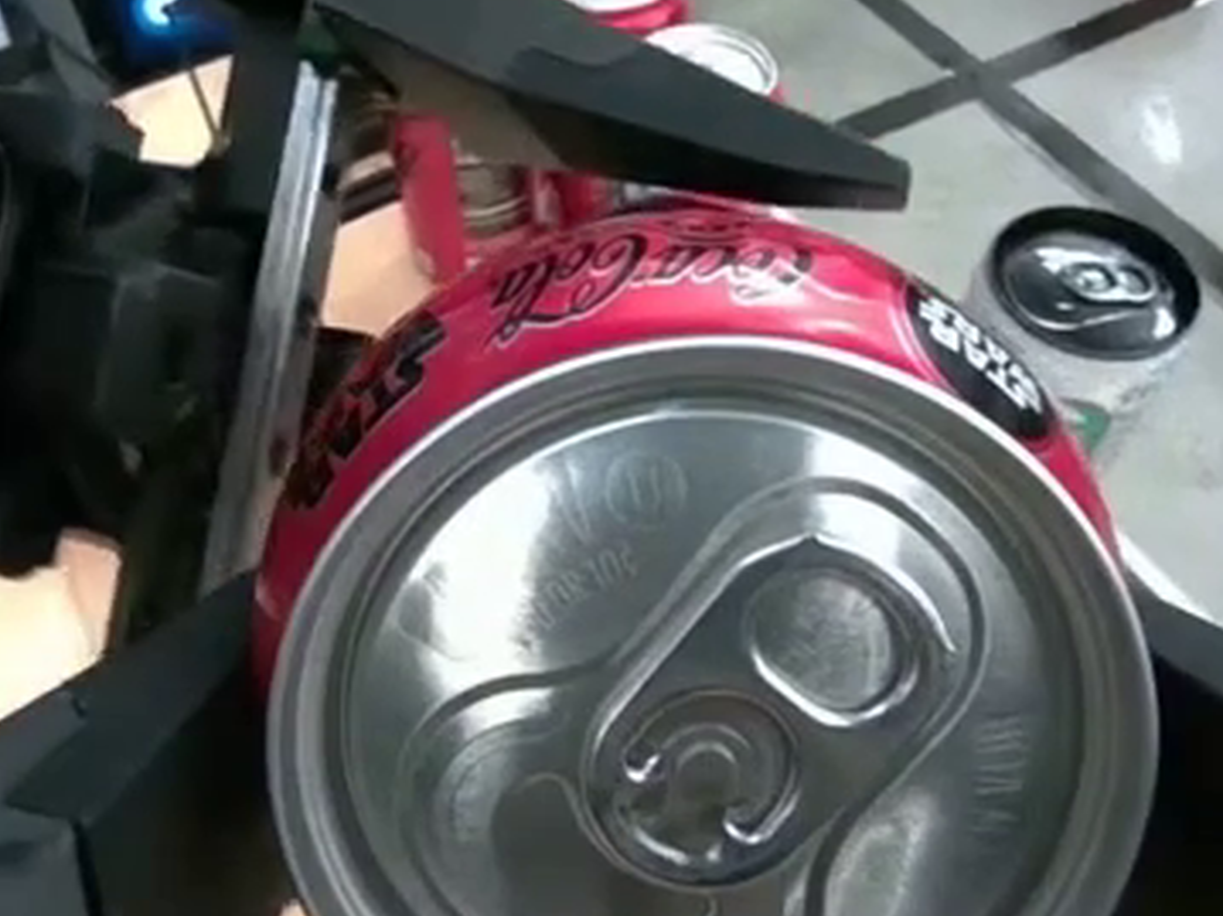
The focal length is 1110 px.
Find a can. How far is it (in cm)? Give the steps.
Pixel: (703, 655)
Opposite edges: (257, 623), (1136, 623)
Span in the image = 1136 - 257 = 879 px
Real span ≈ 5.8 cm
Distance from the camera = focal length * real span / span in the image = 1110 * 5.8 / 879 = 7.3 cm
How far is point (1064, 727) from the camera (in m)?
0.071
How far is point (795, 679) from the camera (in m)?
0.070
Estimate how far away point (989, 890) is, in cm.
7.3
